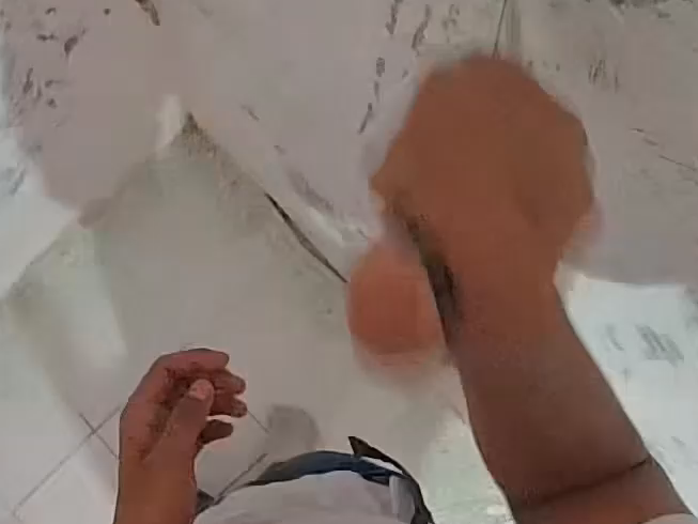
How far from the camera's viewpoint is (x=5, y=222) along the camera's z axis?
43.02 inches

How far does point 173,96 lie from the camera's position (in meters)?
1.31

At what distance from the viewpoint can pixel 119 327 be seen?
53.95 inches

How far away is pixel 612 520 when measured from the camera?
1.131 ft

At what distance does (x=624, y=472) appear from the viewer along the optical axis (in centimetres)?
36.2

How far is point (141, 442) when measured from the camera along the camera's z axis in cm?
38.8

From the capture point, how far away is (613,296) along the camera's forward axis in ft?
1.57

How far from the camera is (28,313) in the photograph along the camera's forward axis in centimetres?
134.1

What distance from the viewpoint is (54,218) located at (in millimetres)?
1280
